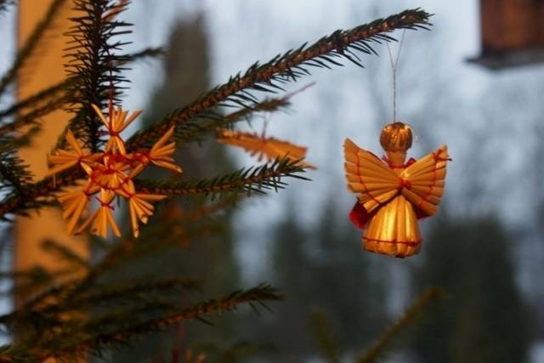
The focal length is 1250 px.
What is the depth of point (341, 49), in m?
0.557
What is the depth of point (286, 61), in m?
0.570
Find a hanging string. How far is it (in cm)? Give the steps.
Pixel: (394, 73)
Endpoints: (393, 121), (403, 30)
Size in pixels = √((403 − 393)² + (121 − 30)²) = 92 px
True size ≈ 4.9 cm
Distance = focal length × true size / size in pixels = 1250 × 4.9 / 92 = 66.6 cm
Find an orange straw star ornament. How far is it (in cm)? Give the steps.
Pixel: (111, 176)
Endpoints: (69, 232), (172, 127)
Size in pixels = √((172 − 69)² + (232 − 127)²) = 147 px
True size ≈ 6.8 cm
Distance = focal length × true size / size in pixels = 1250 × 6.8 / 147 = 57.8 cm
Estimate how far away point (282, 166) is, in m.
0.558
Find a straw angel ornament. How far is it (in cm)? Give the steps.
Pixel: (393, 191)
Endpoints: (390, 254), (397, 121)
Size in pixels = √((397 − 390)² + (254 − 121)²) = 133 px
True size ≈ 6.6 cm
Distance = focal length × true size / size in pixels = 1250 × 6.6 / 133 = 62.0 cm
